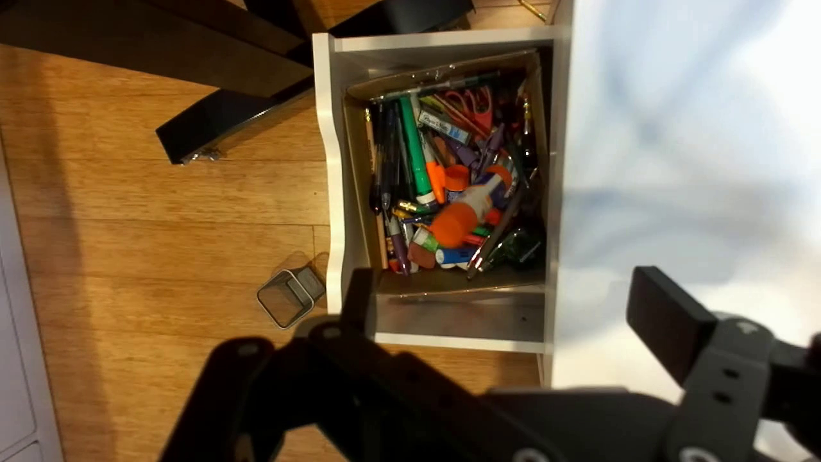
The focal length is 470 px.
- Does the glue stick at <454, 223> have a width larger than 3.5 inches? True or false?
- false
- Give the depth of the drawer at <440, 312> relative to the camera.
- 22.9 inches
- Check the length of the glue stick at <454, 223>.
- 4.4 inches
